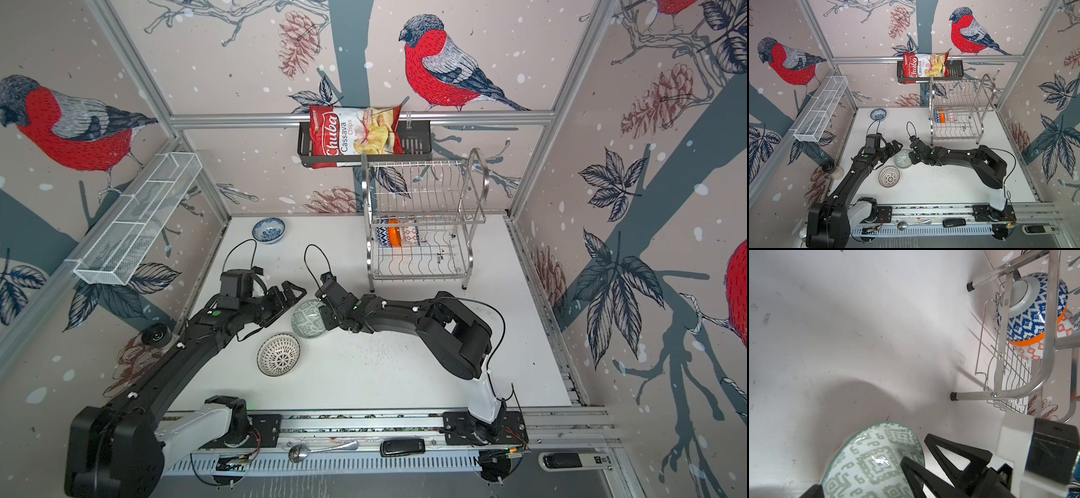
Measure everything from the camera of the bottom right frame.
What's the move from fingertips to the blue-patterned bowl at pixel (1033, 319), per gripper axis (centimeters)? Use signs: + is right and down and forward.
+21.8, -6.3, +24.5
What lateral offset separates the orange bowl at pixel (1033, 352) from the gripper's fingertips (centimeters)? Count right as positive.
+27.8
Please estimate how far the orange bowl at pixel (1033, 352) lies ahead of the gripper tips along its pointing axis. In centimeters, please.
30.1
